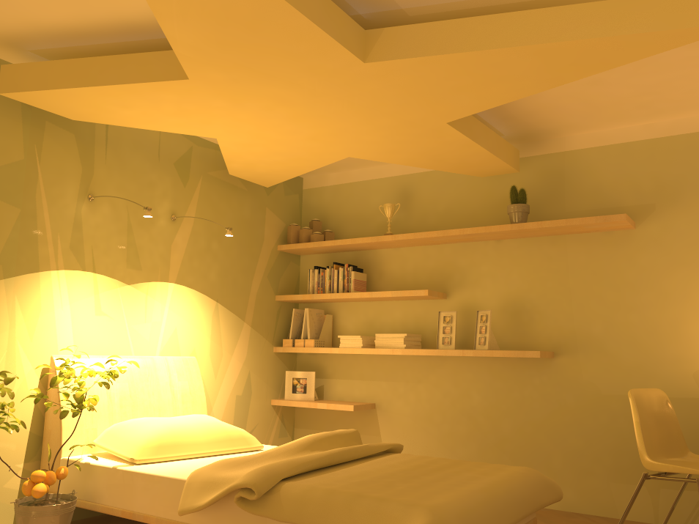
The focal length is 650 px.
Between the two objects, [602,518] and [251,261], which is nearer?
[602,518]

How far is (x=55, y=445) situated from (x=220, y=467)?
1098 millimetres

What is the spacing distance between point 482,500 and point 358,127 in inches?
79.4

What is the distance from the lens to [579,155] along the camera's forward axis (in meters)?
4.25

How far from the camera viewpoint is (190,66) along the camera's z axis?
9.28 ft

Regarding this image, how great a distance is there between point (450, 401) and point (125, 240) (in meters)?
2.41

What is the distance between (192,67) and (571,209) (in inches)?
102

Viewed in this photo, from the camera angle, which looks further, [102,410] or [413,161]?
[413,161]

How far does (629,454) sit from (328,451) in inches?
78.9

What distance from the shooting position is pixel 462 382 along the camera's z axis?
449cm

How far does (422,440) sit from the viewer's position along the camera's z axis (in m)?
4.60

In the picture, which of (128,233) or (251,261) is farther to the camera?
(251,261)

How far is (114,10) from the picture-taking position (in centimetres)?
286

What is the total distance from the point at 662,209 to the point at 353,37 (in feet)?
7.69

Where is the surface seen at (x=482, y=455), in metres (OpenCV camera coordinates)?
(0.89, 1.29, 4.35)

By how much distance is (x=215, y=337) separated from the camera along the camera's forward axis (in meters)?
4.54

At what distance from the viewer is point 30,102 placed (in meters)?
3.30

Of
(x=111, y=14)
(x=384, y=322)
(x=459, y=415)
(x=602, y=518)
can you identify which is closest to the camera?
(x=111, y=14)

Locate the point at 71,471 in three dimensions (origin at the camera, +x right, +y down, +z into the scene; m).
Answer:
(-1.37, 1.03, 3.24)

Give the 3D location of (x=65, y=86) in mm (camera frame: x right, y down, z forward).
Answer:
(-1355, -839, 3114)

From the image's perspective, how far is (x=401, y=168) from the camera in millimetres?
4991

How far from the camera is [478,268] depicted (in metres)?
4.53

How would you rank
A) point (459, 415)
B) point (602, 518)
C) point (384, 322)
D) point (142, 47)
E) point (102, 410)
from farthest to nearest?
point (384, 322) > point (459, 415) > point (602, 518) > point (102, 410) > point (142, 47)
